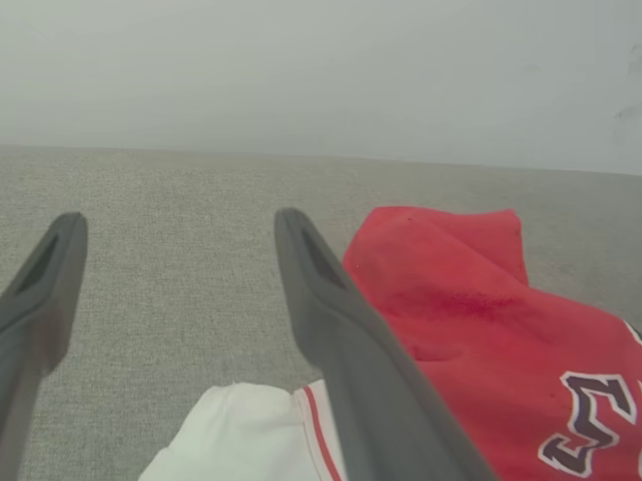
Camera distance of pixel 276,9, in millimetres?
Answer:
around 552 millimetres
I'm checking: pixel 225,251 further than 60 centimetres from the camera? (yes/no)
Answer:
no
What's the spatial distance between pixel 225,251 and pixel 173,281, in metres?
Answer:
around 0.048 metres
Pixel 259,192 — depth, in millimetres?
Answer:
around 400 millimetres
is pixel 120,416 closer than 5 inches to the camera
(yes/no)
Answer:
no
